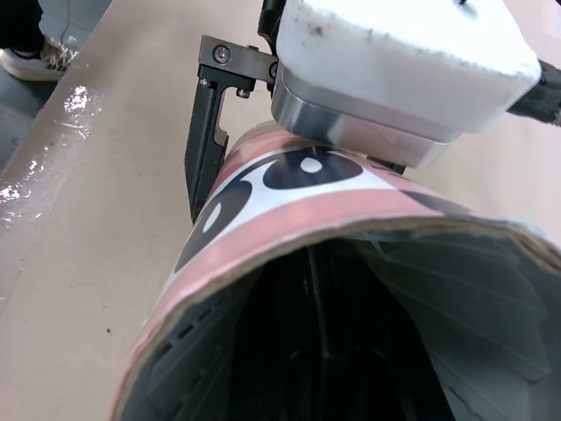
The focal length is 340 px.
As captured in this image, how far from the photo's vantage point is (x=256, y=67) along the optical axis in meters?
0.124

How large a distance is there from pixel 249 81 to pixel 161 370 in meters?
0.105

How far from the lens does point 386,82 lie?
0.054m

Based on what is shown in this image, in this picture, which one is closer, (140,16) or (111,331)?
(111,331)

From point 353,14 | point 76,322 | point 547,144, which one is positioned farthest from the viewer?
point 547,144

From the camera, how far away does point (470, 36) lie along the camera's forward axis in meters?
0.053

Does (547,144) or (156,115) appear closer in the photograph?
(156,115)

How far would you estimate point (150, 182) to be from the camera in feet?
0.613

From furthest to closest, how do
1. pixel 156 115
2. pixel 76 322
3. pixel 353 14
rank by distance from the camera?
pixel 156 115
pixel 76 322
pixel 353 14

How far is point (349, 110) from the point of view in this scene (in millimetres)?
60

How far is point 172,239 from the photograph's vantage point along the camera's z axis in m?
0.179

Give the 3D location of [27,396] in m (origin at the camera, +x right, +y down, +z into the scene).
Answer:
(-0.106, 0.076, 0.141)

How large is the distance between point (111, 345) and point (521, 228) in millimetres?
168

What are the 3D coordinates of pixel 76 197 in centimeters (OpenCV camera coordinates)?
(-10.6, -0.8, 17.4)

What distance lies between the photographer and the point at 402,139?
64 millimetres

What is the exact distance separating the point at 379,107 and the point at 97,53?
0.698ft

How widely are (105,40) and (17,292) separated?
15.6 cm

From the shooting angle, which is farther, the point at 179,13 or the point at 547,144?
the point at 547,144

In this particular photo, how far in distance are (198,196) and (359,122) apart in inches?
3.59

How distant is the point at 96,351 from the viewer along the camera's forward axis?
0.153 meters

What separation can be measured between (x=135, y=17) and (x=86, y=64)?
4.9 cm

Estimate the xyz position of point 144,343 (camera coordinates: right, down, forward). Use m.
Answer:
(-0.017, 0.016, 0.042)

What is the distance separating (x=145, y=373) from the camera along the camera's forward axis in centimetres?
4.3
